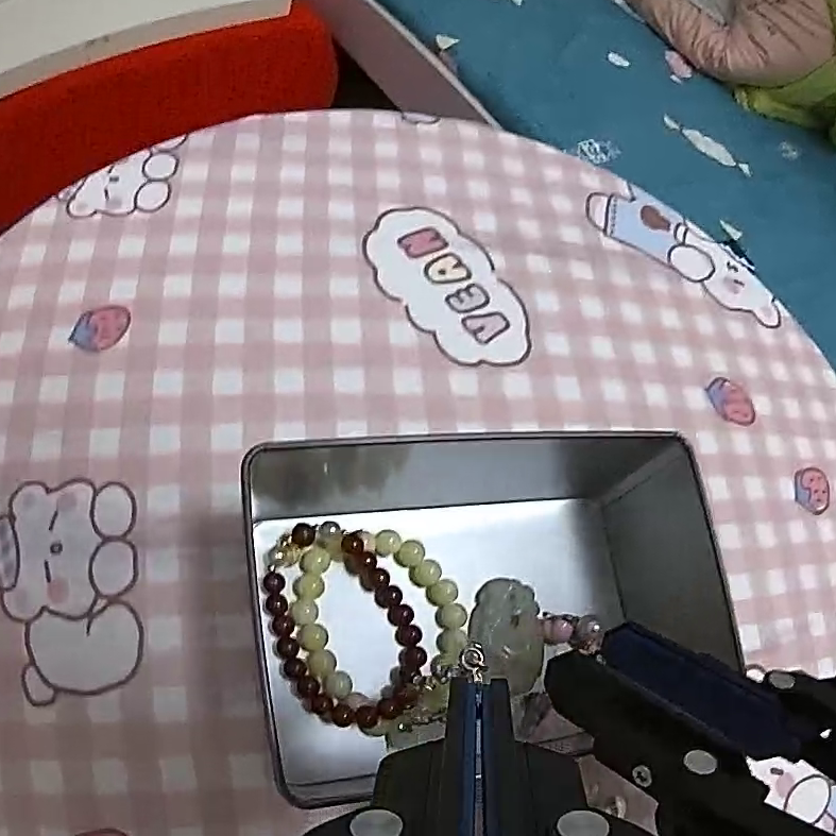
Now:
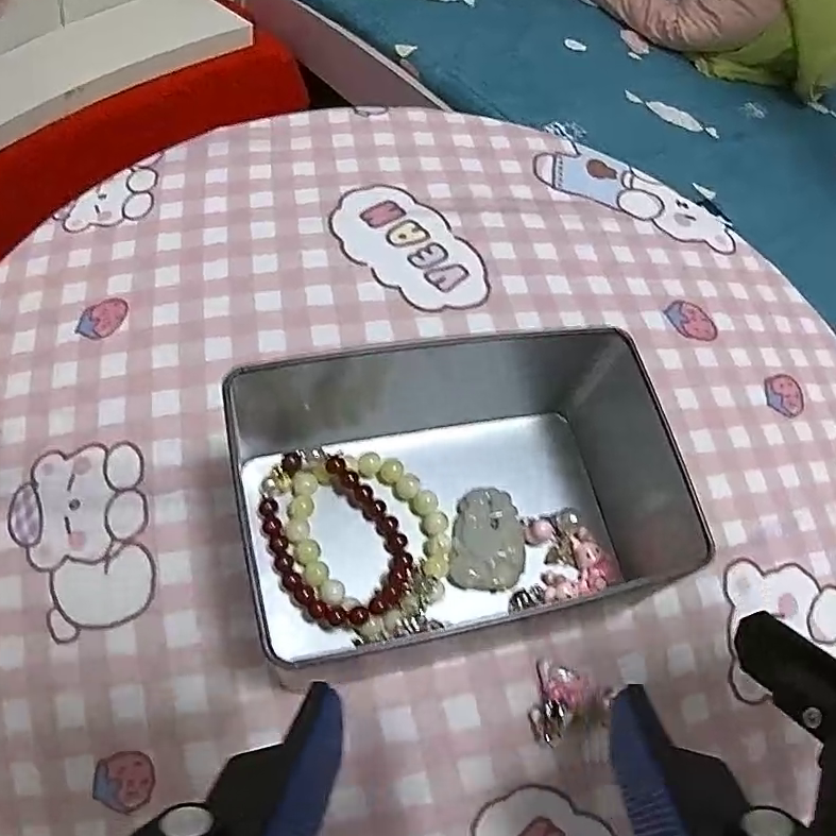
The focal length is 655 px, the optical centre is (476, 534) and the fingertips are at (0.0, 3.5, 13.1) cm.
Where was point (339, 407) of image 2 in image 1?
[358, 472]
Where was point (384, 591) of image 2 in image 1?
[394, 690]
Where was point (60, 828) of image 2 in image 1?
out of view
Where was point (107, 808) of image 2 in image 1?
out of view
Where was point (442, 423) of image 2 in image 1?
[468, 500]
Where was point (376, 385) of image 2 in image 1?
[401, 455]
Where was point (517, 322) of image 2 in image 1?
[557, 388]
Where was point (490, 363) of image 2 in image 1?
[530, 449]
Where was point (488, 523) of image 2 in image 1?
[507, 619]
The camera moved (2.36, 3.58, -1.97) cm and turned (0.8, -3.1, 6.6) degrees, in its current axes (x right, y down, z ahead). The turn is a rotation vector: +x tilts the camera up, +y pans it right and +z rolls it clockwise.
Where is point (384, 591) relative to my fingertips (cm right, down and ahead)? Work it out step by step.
In image 1: (394, 690)
Lens distortion: small
Without the rotation = (394, 690) rotated by (-0.8, 3.1, -6.6) degrees = (448, 705)
Parallax in y = 705 - 591 = 114 px
Pixels from centre = 705 - 534 = 171 px
Depth = (focal length * move down - pixels from centre * move ahead) / parallax = (655 * 3.58 - 171 * (-1.97)) / 114 = (2344.9 - (-336.87)) / 114 = 2681.77 / 114 = 23.5 cm
Right of the camera = (x - centre x) * depth / focal length = (384 - 476) * 23.5 / 655 = -3.3 cm
Down from the camera = (y - centre y) * depth / focal length = (591 - 534) * 23.5 / 655 = 2.0 cm
From the fingertips = (right, down, depth) - fingertips = (-3.3, 2.0, 23.5) - (0.0, 3.5, 13.1) = (-3.3, -1.5, 10.4) cm
Between the fingers? no
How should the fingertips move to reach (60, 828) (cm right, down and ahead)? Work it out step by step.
In image 1: out of view, so can't triangulate
Estimated depth: about 18.3 cm
Right of the camera: about -15.0 cm
Down from the camera: about 10.6 cm
From the fingertips = (right, down, depth) - fingertips = (-15.0, 10.6, 18.3) - (0.0, 3.5, 13.1) = (-15.0, 7.1, 5.2) cm
Between the fingers? no
